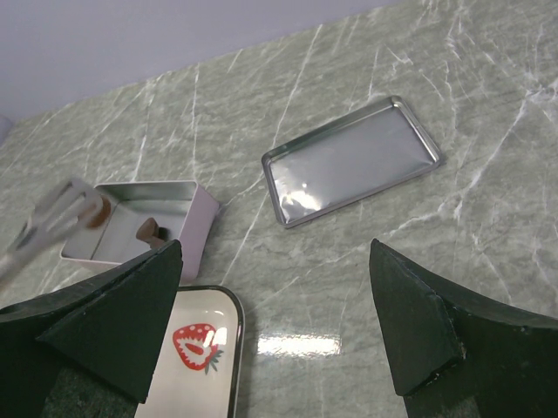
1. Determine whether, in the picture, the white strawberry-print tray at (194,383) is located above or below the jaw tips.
The white strawberry-print tray at (194,383) appears below the jaw tips in the picture.
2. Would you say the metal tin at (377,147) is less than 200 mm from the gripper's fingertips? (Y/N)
N
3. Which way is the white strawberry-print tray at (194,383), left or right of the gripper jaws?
I'd say left.
